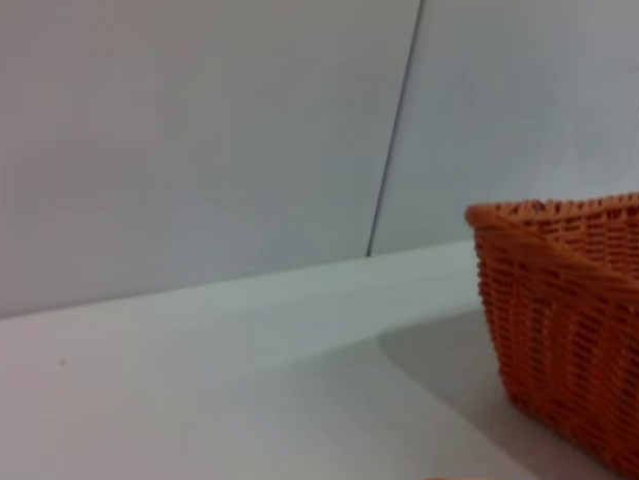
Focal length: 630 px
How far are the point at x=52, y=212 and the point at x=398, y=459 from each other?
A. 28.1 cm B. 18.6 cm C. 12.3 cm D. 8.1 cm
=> A. 28.1 cm
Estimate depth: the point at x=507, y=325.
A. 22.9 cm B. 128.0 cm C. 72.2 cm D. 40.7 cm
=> D. 40.7 cm
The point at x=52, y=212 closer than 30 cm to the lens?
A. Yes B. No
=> B. No
